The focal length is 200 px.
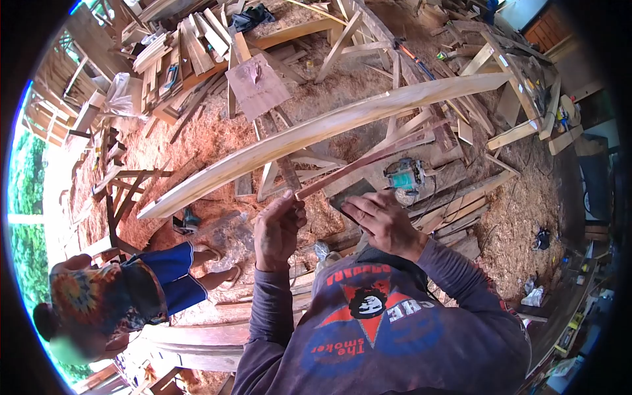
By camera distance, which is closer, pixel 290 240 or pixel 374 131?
pixel 290 240

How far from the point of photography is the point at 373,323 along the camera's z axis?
10.34 inches

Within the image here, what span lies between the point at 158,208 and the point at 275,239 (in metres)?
0.62

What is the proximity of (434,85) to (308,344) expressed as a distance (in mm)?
821

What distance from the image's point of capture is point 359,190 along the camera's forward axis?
424 mm

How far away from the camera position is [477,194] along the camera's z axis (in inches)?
57.27

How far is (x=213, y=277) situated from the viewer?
50.75 inches

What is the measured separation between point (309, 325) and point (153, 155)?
2.29 metres

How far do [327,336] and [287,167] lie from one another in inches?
23.86

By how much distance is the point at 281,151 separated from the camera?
69.7 cm

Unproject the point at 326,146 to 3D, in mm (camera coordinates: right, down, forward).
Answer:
(78, -396, 1540)

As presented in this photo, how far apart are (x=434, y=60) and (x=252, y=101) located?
7.047 ft

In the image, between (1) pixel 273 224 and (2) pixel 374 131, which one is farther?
(2) pixel 374 131

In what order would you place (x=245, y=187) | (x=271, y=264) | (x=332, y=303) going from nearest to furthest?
(x=271, y=264)
(x=332, y=303)
(x=245, y=187)

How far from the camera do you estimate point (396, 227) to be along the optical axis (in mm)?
327

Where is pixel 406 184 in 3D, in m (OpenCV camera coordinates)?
(0.648, -0.098, 1.339)

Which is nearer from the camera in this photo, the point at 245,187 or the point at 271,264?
the point at 271,264

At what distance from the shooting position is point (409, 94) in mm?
578

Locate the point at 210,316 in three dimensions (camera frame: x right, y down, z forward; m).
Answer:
(-1.043, 1.158, 1.532)

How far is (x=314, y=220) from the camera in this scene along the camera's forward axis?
4.929 feet

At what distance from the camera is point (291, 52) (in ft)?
5.11

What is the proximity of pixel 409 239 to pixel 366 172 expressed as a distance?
3.718ft

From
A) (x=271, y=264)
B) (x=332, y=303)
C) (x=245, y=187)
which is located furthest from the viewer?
(x=245, y=187)
